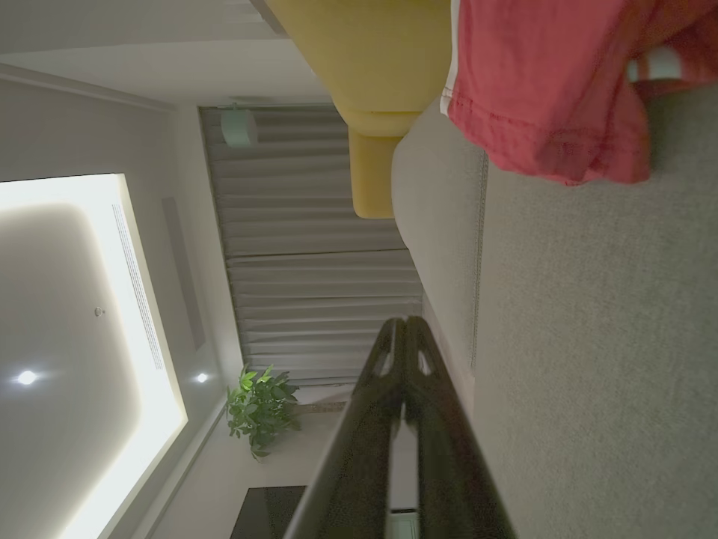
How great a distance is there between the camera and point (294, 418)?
3695 millimetres

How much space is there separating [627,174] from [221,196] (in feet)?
13.241

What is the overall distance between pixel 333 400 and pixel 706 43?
4.098 m

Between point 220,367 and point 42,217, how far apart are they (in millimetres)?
2435

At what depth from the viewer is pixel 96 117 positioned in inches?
107.98

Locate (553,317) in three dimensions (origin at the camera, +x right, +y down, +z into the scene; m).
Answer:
(0.121, 0.030, 0.216)

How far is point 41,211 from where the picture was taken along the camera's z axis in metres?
2.242

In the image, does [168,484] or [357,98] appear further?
[168,484]

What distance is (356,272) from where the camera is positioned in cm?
398.4

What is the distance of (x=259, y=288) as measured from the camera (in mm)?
4059

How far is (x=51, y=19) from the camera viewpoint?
5.665 feet

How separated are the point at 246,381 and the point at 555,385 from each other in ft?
12.653

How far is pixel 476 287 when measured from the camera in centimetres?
59.5

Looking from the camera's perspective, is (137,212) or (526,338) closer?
(526,338)

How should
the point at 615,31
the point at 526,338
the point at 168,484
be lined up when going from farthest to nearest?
the point at 168,484 > the point at 526,338 > the point at 615,31

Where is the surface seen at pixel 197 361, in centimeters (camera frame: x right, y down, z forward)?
(-162.4, 94.4, 387.1)

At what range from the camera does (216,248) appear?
3.890 metres
